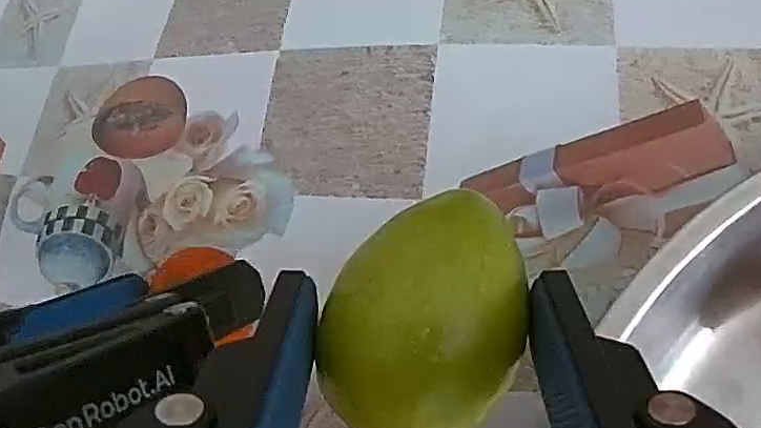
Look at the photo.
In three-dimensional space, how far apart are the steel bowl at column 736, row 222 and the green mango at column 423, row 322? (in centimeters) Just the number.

10.0

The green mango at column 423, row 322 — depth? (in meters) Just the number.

0.107

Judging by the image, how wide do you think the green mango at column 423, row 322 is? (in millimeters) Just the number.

38

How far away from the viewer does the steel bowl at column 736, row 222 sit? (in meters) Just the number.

0.159

